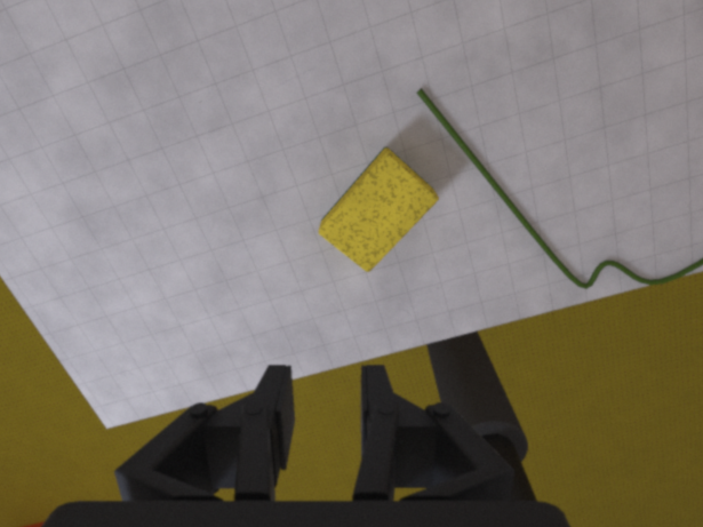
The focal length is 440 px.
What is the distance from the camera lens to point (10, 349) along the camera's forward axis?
1333 mm

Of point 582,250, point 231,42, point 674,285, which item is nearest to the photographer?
point 231,42

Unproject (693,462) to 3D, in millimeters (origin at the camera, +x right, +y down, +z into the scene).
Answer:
(1146, 666, 1459)

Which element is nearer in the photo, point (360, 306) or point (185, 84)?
point (185, 84)

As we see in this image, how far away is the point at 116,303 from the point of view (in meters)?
0.48

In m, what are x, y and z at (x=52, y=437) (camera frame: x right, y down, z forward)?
(-0.992, 0.575, 1.468)

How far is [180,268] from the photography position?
1.517 ft

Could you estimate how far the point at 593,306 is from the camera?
1238mm

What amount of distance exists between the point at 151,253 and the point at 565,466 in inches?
60.95

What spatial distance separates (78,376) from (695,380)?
1.61m

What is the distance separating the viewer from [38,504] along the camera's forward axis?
159.5cm

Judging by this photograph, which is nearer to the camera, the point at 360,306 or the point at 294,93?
the point at 294,93

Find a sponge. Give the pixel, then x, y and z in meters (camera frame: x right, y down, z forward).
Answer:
(377,210), at (0.024, -0.048, 0.395)

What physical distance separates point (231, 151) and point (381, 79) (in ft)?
0.50

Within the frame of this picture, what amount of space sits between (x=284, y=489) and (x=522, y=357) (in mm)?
938

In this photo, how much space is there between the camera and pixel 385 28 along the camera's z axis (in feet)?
1.22

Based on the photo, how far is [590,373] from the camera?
132.7 cm

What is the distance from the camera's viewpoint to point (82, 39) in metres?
0.38
